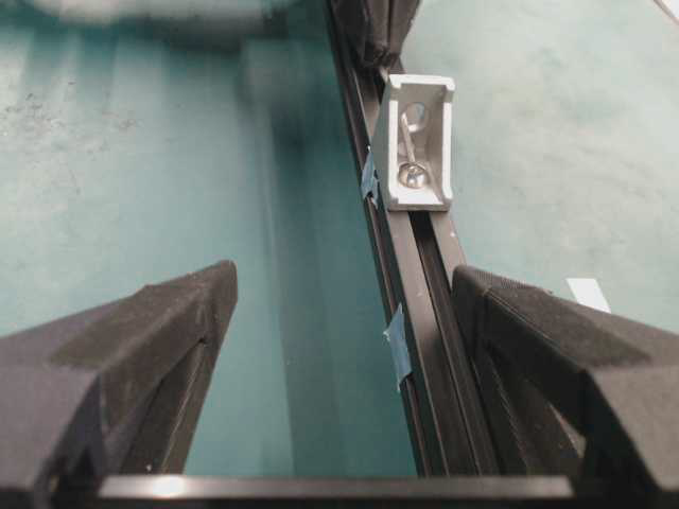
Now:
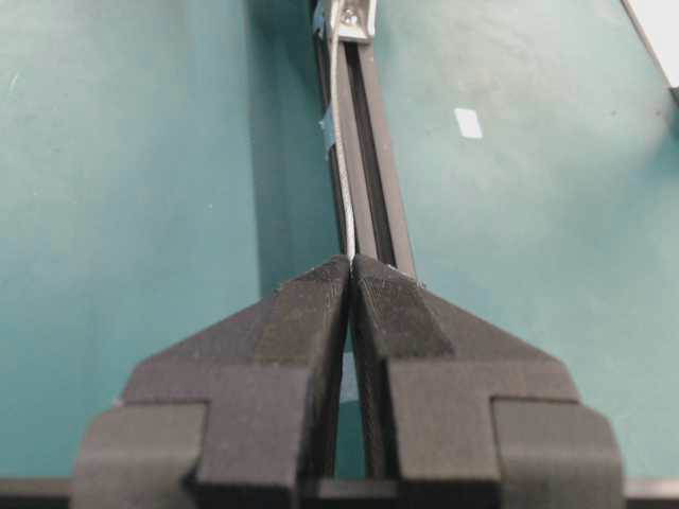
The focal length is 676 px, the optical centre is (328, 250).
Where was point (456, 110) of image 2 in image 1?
[569, 280]
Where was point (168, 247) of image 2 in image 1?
out of view
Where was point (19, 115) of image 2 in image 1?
out of view
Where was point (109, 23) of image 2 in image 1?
[87, 205]
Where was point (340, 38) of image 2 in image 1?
[403, 207]
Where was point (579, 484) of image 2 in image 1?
on the gripper
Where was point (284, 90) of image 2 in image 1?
[328, 277]
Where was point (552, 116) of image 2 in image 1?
out of view
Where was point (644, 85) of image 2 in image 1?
out of view
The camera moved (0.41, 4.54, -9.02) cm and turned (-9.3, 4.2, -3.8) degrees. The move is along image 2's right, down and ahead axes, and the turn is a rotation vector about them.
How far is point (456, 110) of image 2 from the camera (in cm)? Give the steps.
Match in image 1: (569, 280)
Lens distortion: small
Corrected for the turn = (569, 280) rotated by (9.3, -4.2, 3.8) degrees = (516, 185)
Parallax in y = 185 - 110 = 75 px
Pixels from centre = 185 - 250 = -65 px
Depth = (focal length × move down - pixels from centre × move ahead) / parallax = (676 × 4.54 - (-65) × (-9.02)) / 75 = (3069.04 - 586.3) / 75 = 2482.74 / 75 = 33.1 cm
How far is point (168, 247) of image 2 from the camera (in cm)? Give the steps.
Match in image 1: out of view, so can't triangulate
Depth ≈ 25.1 cm
